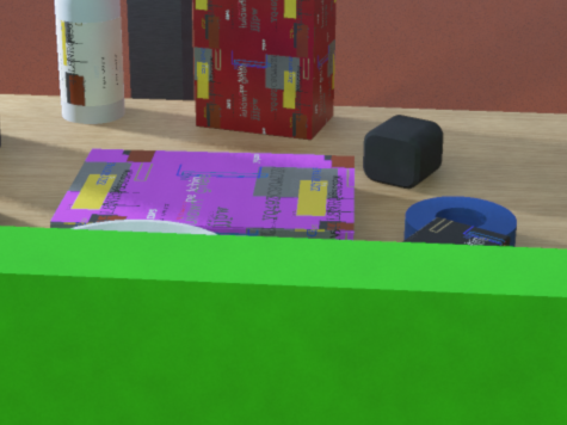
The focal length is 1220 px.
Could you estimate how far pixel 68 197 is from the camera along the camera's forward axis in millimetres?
771

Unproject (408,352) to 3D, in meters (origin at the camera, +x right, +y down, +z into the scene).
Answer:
(0.023, 0.025, 0.220)

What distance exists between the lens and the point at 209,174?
80.8 centimetres

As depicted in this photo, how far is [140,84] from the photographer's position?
7.142 ft

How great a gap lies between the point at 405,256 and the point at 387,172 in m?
0.625

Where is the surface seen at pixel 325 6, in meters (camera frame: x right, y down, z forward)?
(0.032, -0.157, 0.923)

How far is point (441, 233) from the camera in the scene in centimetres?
69.0

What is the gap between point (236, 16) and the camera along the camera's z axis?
3.007ft

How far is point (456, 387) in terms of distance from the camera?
0.222 metres

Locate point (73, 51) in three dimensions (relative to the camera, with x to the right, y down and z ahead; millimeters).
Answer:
(-163, -124, 945)

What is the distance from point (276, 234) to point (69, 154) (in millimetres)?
239

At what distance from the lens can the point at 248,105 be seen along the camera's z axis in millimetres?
942

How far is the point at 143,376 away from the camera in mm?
226

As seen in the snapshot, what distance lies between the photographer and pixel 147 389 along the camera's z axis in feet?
0.746
